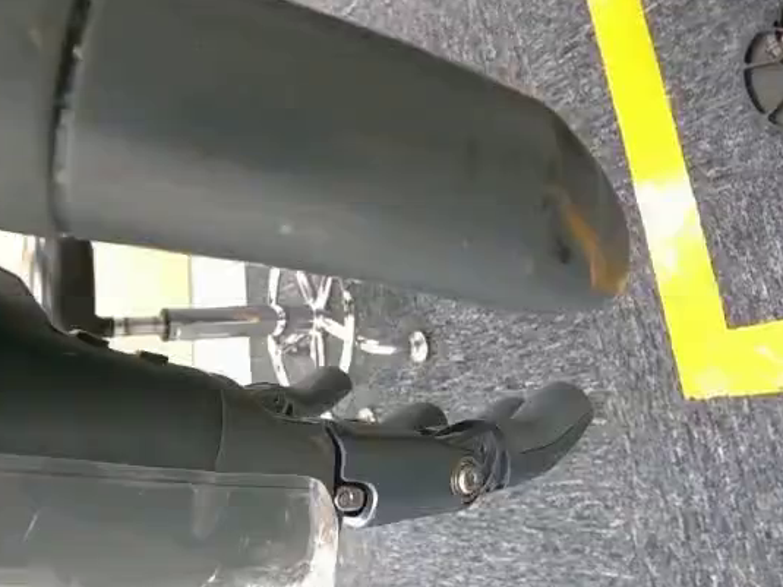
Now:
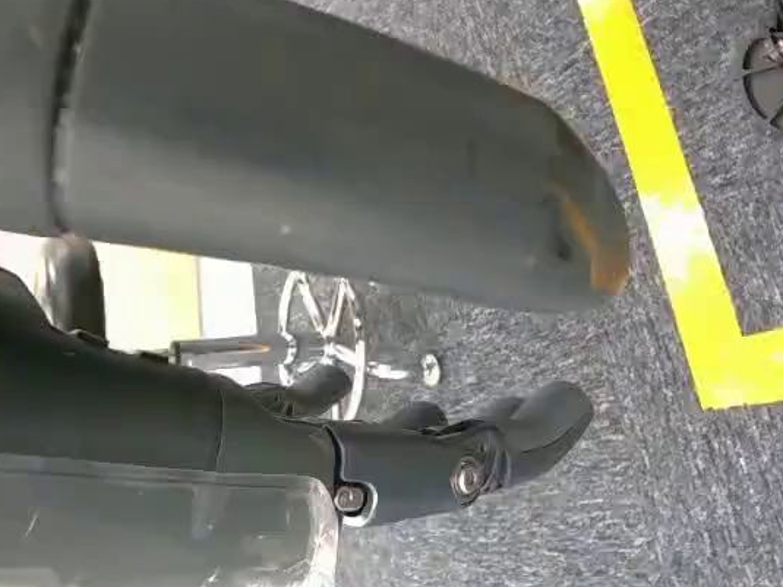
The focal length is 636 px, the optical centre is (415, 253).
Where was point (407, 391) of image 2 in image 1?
[394, 366]
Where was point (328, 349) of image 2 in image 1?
[317, 321]
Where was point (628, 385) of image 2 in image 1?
[613, 371]
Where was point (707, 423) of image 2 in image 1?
[688, 412]
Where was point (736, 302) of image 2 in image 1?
[724, 295]
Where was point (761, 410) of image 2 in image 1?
[742, 402]
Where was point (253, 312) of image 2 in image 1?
[243, 282]
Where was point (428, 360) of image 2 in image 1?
[416, 338]
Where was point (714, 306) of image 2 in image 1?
[703, 299]
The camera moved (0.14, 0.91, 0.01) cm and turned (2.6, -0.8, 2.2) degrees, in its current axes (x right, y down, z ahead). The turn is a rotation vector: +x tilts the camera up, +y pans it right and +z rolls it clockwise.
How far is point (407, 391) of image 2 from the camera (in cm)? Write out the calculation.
In image 1: (394, 366)
Lens distortion: small
Corrected for the turn = (394, 366) rotated by (-2.6, 0.8, -2.2) degrees = (408, 397)
Parallax in y = 397 - 391 = 6 px, too small to triangulate
Estimated depth ≈ 95.5 cm
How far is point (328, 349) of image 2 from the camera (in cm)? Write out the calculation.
In image 1: (317, 321)
Lens distortion: small
Corrected for the turn = (317, 321) rotated by (-2.6, 0.8, -2.2) degrees = (329, 354)
Parallax in y = 354 - 349 = 5 px, too small to triangulate
Estimated depth ≈ 105.8 cm
